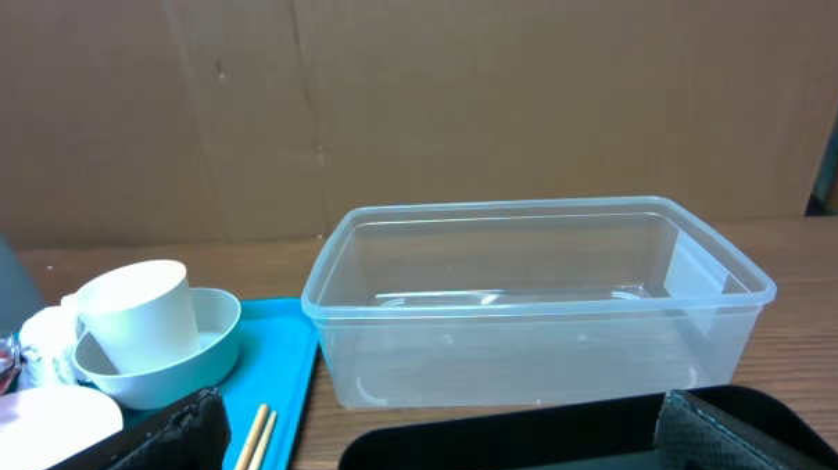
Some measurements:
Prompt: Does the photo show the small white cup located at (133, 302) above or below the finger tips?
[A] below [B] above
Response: [B] above

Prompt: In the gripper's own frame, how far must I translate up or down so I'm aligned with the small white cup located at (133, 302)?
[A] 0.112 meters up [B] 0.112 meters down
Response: [B] 0.112 meters down

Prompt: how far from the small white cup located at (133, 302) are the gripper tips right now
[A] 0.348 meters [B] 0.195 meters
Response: [A] 0.348 meters

